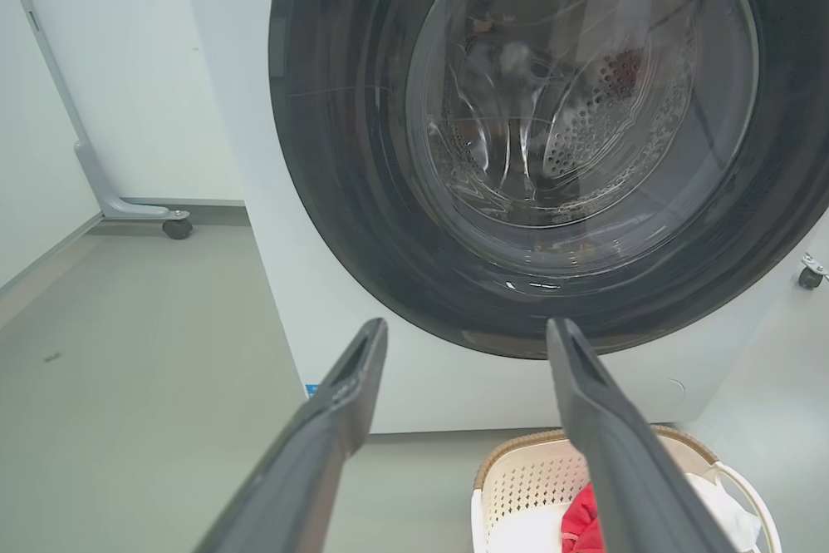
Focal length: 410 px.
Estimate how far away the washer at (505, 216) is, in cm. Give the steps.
True size ≈ 54.9 cm
Edge pixels: (251, 216), (819, 216)
Size in pixels = 819 - 251 = 568 px
Distance = focal length × true size / size in pixels = 410 × 54.9 / 568 = 39.6 cm
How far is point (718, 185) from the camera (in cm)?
38.7
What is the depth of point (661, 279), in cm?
43.8
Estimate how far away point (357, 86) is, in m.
0.318
